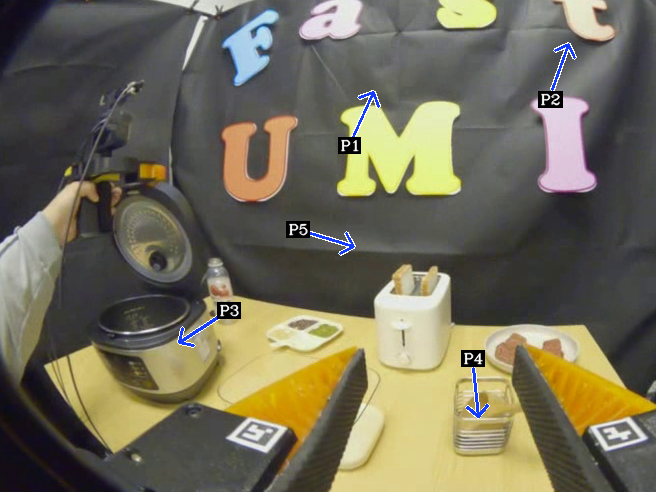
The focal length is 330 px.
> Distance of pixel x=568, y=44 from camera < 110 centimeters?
yes
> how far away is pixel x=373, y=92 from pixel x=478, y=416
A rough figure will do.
Just about 92 centimeters.
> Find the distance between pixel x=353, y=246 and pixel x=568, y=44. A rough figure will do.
Estimated: 94 centimeters.
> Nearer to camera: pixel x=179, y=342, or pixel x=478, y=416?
Pixel x=478, y=416 is closest.
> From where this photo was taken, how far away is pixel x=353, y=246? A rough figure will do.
I'd estimate 90 centimeters.
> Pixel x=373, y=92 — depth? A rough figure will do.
About 83 centimeters from the camera.
